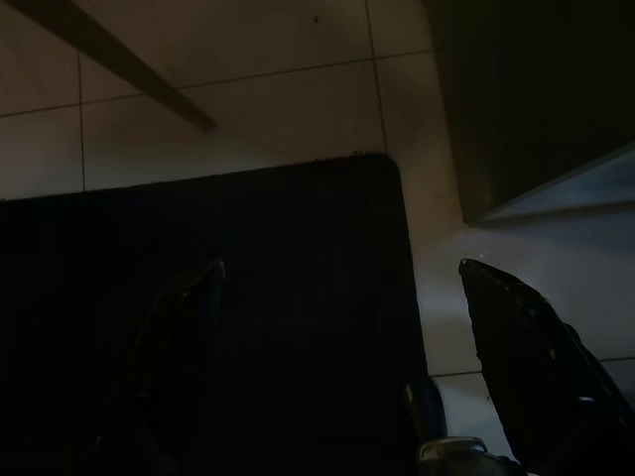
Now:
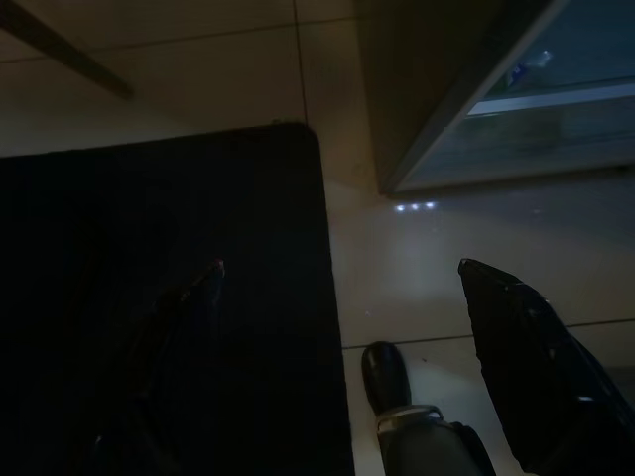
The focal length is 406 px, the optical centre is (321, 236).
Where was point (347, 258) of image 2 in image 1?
[432, 285]
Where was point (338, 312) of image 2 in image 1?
[425, 340]
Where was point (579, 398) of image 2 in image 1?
on the gripper
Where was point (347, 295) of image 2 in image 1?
[433, 322]
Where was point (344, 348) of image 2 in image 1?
[432, 376]
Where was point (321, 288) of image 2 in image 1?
[408, 315]
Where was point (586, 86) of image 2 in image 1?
out of view
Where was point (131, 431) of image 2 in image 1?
on the gripper
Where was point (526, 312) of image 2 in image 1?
on the gripper
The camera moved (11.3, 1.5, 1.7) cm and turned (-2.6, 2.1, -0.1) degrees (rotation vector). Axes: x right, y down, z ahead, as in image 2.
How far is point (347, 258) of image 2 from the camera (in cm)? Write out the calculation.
Same point in image 1: (432, 285)
Lens distortion: small
With the camera's turn undone = (432, 285) rotated by (2.6, -2.1, 0.1) degrees = (416, 266)
Disparity in x = 416 - 347 = 69 px
Pixels from centre = 416 - 321 = 95 px
Depth = (focal length * move right - pixels from centre * move ahead) / disparity = (406 * 11.3 - 95 * 1.7) / 69 = (4587.8 - 161.5) / 69 = 4426.3 / 69 = 64.1 cm
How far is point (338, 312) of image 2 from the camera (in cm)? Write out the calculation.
Same point in image 1: (425, 340)
Lens distortion: small
With the camera's turn undone = (425, 340) rotated by (2.6, -2.1, 0.1) degrees = (408, 320)
Disparity in x = 408 - 338 = 70 px
Pixels from centre = 408 - 321 = 87 px
Depth = (focal length * move right - pixels from centre * move ahead) / disparity = (406 * 11.3 - 87 * 1.7) / 70 = (4587.8 - 147.9) / 70 = 4439.9 / 70 = 63.4 cm
